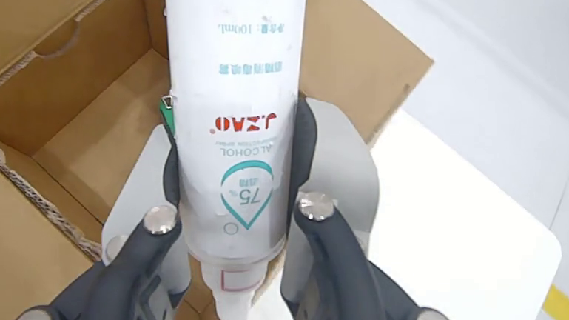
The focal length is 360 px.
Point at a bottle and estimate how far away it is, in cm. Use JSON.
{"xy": [234, 92], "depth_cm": 9.7}
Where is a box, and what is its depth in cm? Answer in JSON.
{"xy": [7, 75], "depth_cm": 32.1}
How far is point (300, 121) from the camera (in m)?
0.112
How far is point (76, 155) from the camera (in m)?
0.449
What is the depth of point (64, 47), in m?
0.358
